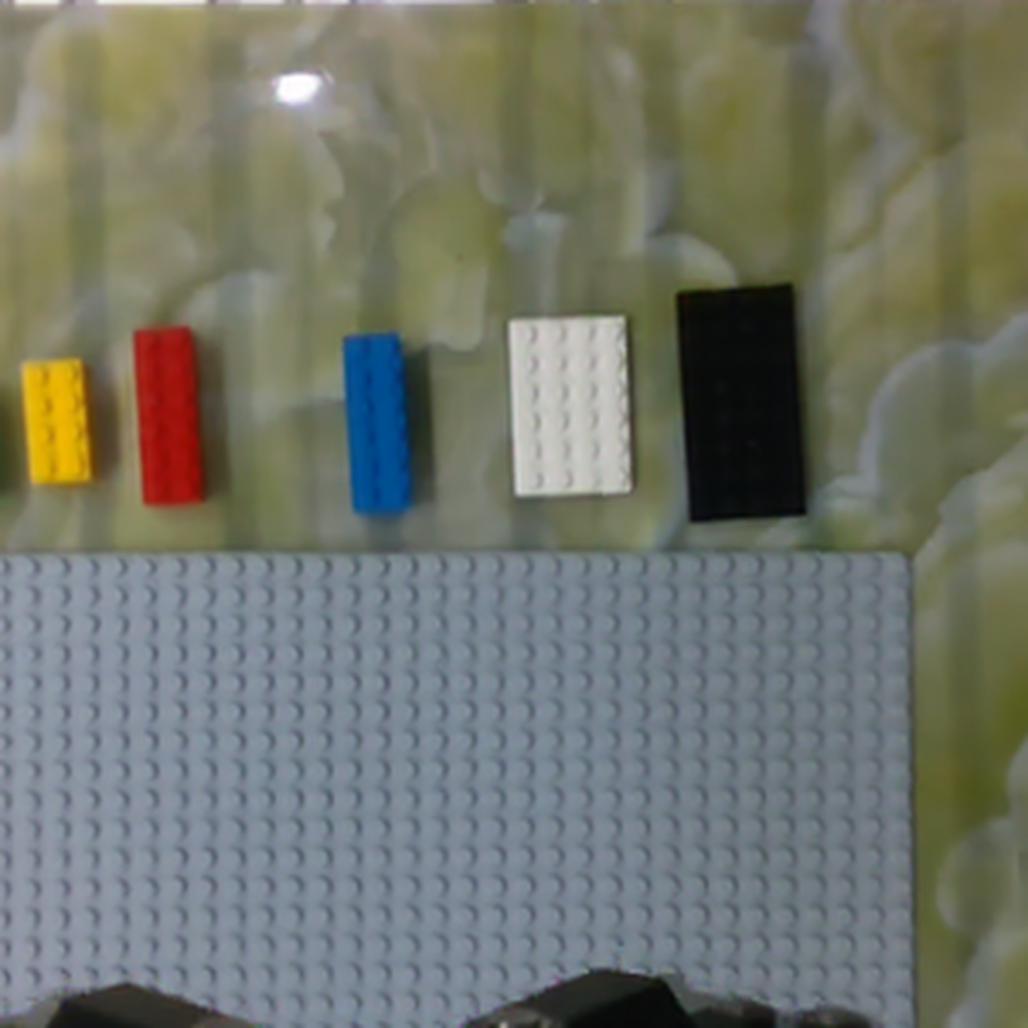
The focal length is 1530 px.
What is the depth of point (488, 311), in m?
0.426
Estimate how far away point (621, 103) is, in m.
0.427
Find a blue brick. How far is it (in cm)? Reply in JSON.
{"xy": [379, 457], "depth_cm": 41.5}
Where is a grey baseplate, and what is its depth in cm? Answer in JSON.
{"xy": [335, 794], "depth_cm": 42.4}
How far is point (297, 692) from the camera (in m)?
0.423
